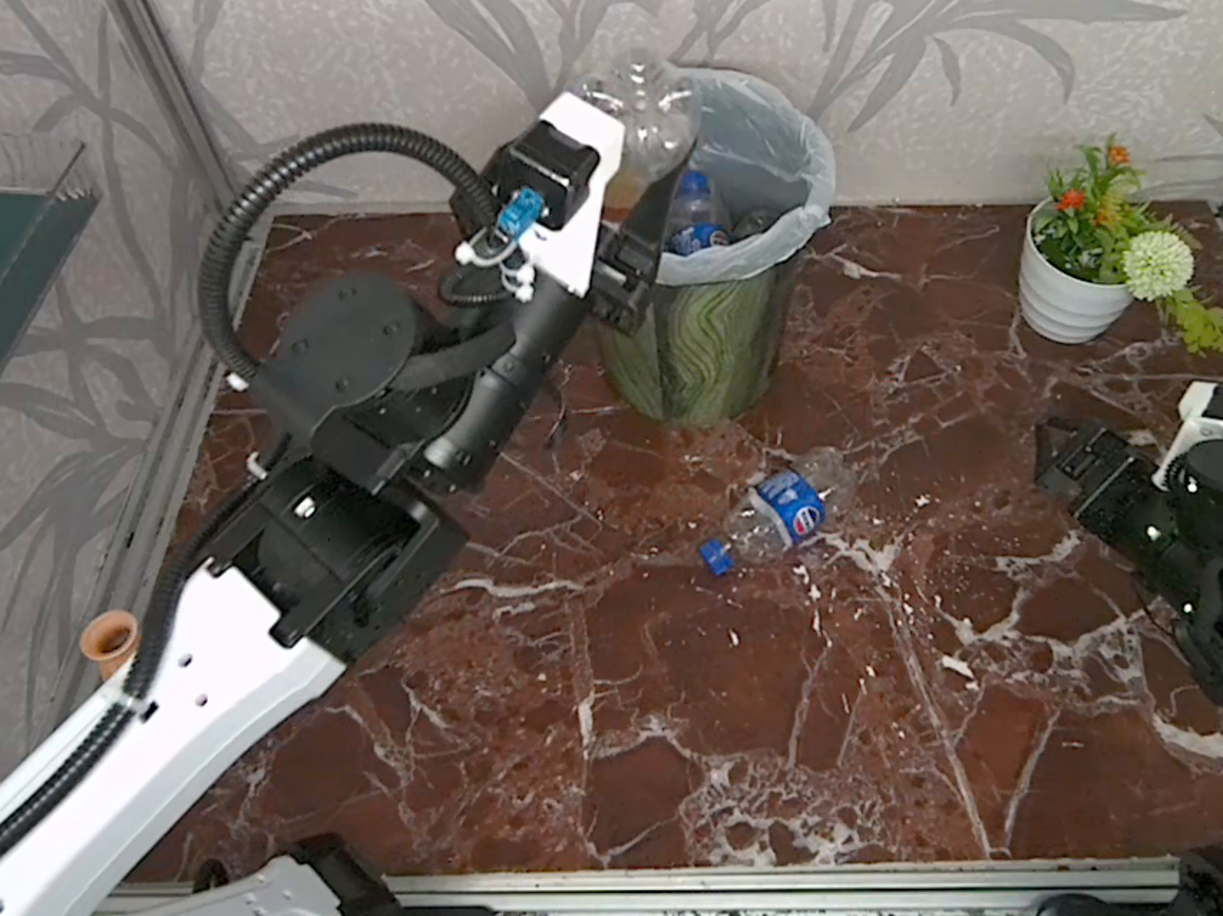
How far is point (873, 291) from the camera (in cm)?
116.2
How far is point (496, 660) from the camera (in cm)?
89.7
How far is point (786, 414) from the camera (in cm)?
106.3
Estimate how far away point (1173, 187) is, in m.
1.260
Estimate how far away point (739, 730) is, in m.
0.862
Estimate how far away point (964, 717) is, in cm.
86.8
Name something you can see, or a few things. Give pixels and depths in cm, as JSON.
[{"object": "crushed Pepsi bottle blue cap", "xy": [787, 508], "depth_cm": 94.1}, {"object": "white flower pot", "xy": [1066, 306], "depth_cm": 105.3}, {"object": "artificial green flower plant", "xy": [1098, 217], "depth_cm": 100.9}]
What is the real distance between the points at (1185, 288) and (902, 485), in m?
0.322
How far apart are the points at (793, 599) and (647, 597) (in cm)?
12.9
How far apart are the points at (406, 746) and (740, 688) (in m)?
0.274
